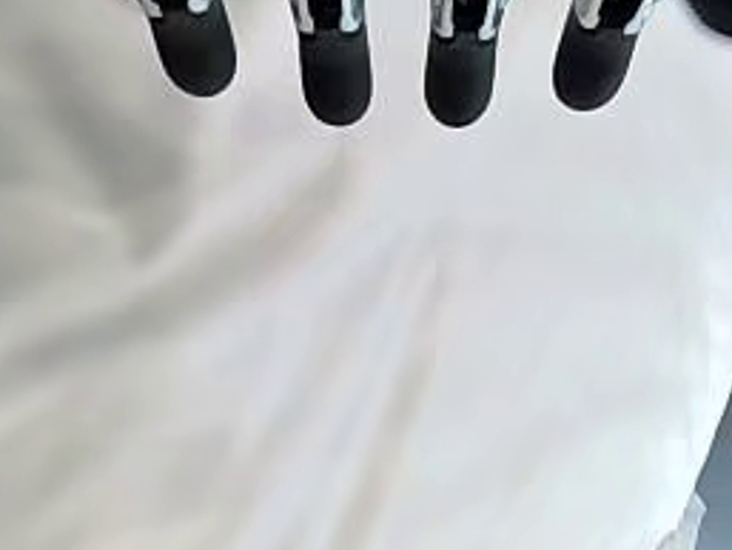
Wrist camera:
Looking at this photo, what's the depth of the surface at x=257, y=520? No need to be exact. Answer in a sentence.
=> The surface at x=257, y=520 sits 30 centimeters from the camera.
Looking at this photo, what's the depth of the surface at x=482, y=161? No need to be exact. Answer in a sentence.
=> The surface at x=482, y=161 sits 33 centimeters from the camera.
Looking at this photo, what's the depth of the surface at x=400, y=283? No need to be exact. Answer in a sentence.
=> The surface at x=400, y=283 sits 31 centimeters from the camera.
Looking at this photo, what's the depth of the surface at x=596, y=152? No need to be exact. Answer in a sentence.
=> The surface at x=596, y=152 sits 40 centimeters from the camera.
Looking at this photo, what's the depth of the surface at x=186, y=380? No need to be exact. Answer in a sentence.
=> The surface at x=186, y=380 sits 25 centimeters from the camera.
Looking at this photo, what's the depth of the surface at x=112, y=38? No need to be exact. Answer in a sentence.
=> The surface at x=112, y=38 sits 21 centimeters from the camera.
